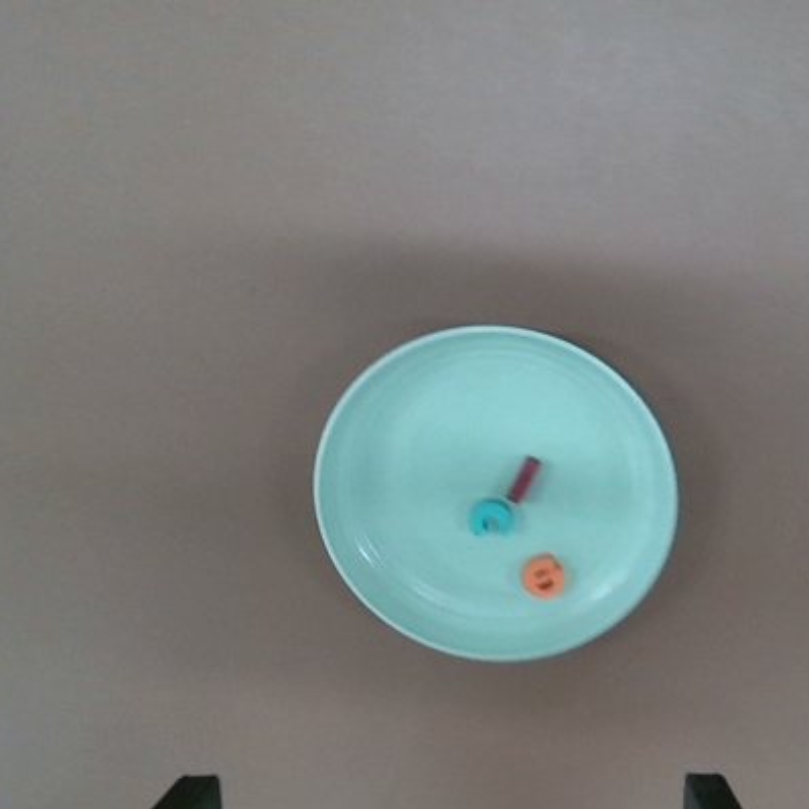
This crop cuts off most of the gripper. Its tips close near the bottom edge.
* **the green plate at (400, 487) lateral displacement relative to the gripper:** left by 4.9 cm
* **EE vertical move in image to aim at the green plate at (400, 487):** up
* **gripper advance to level with the green plate at (400, 487):** 28.4 cm
